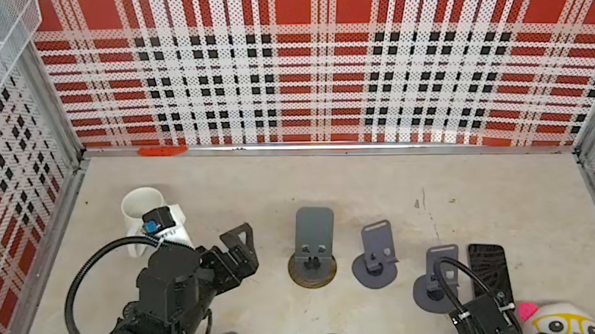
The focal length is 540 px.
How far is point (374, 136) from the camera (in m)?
1.273
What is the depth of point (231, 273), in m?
0.715
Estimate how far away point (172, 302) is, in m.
0.605
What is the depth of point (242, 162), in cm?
123.1
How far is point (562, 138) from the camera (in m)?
1.248
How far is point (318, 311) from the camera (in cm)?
97.6
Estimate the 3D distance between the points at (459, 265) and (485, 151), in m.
0.523
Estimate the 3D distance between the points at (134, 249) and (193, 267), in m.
0.453
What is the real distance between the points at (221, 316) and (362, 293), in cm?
26.5
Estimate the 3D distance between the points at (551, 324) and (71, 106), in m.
1.043
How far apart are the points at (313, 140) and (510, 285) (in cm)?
55.5
